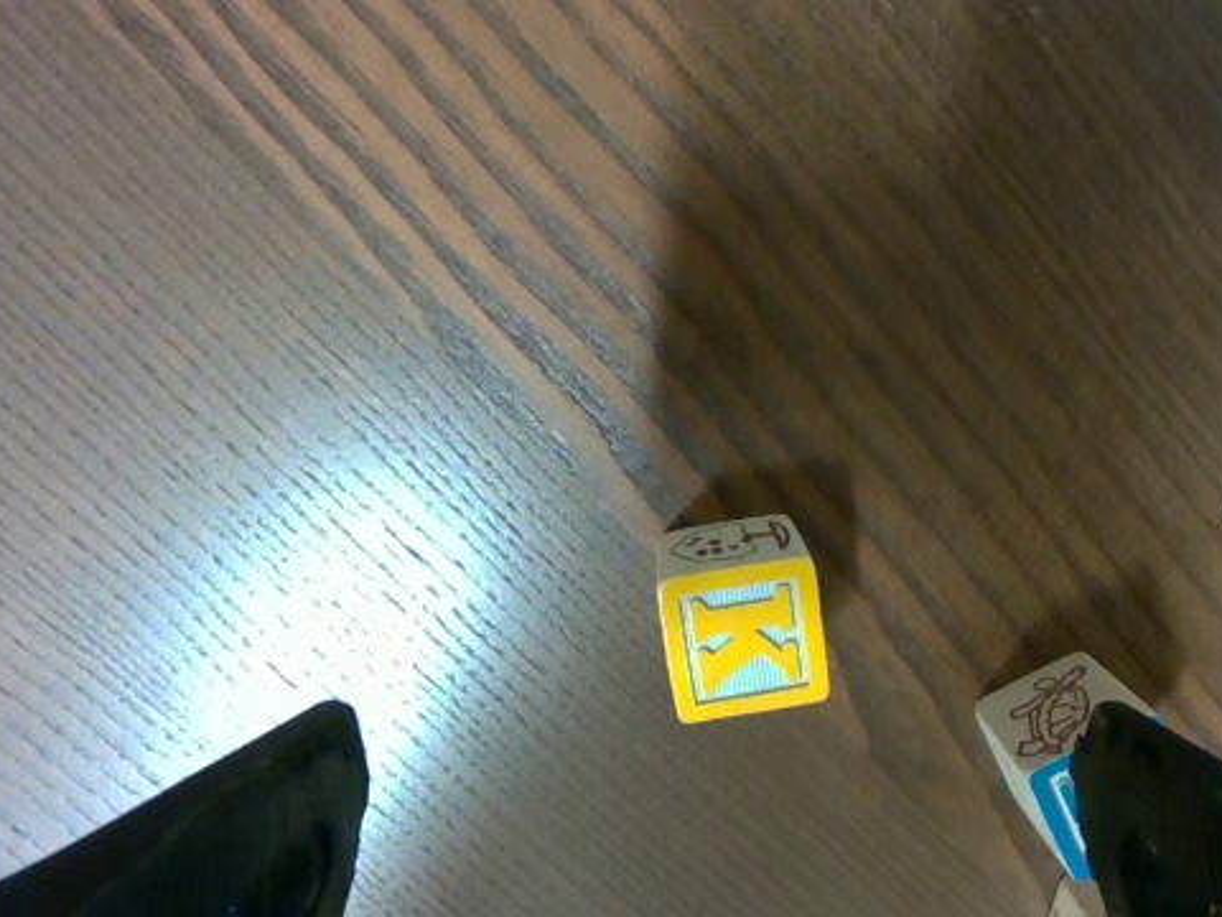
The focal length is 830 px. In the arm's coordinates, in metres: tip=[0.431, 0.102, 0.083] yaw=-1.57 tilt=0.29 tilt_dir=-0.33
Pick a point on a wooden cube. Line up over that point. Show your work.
Wooden cube: at (739, 594)
Going straight down, the gripper lands at: (677, 584)
Offset right in the image ≈ 0.011 m
Offset up in the image ≈ -0.002 m
Image right, in the arm's axes = (cos(yaw), sin(yaw)) = (cos(-1.57), sin(-1.57)) = (0.001, -1.000)
Image up, in the arm's axes = (-sin(yaw), cos(yaw)) = (1.000, 0.001)
Move = offset right · image right + offset up · image up = 0.011 · (0.001, -1.000) + (-0.002) · (1.000, 0.001) = (-0.002, -0.011) m
New position = tip + move = (0.431, 0.102) + (-0.002, -0.011) = (0.429, 0.091) m
Length of the move = √((-0.002)² + (-0.011)²) = 0.011 m
Lined up to begin with (within 0.02 m)? 0.011 < 0.02, so yes
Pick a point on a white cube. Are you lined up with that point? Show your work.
White cube: at (1032, 714)
Going straight down, the gripper lands at: (677, 584)
Offset right in the image ≈ 0.080 m
Offset up in the image ≈ -0.038 m
Image right, in the arm's axes = (cos(yaw), sin(yaw)) = (cos(-1.57), sin(-1.57)) = (0.001, -1.000)
Image up, in the arm's axes = (-sin(yaw), cos(yaw)) = (1.000, 0.001)
Move = offset right · image right + offset up · image up = 0.080 · (0.001, -1.000) + (-0.038) · (1.000, 0.001) = (-0.038, -0.080) m
New position = tip + move = (0.431, 0.102) + (-0.038, -0.080) = (0.393, 0.022) m
Length of the move = √((-0.038)² + (-0.080)²) = 0.089 m
Lined up (within 0.02 m)? 0.089 ≥ 0.02, so no
